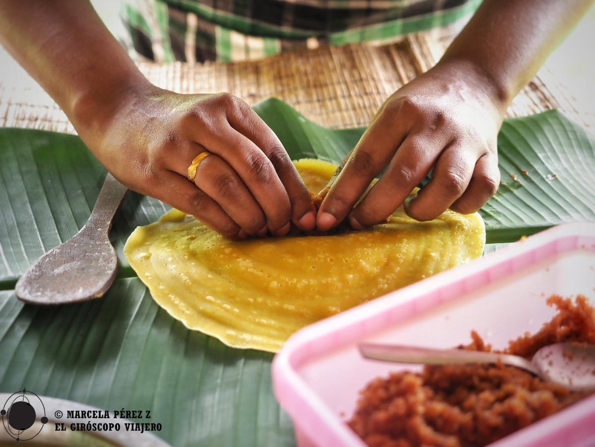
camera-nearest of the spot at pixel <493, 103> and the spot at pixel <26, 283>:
the spot at pixel <26, 283>
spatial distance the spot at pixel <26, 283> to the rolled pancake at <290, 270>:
5.7 in
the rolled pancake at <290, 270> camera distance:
18.6 in
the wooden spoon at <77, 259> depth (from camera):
19.1 in
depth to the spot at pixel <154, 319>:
18.1 in
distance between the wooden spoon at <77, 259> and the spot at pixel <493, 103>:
10.7 in
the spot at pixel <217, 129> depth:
18.5 in
